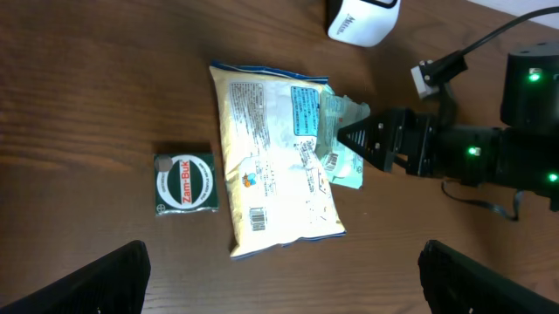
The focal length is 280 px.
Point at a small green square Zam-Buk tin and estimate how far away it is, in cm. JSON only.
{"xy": [185, 170], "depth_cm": 29.4}
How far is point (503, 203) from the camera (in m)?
0.489
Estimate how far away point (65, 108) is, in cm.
28.8
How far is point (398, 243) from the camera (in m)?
0.400
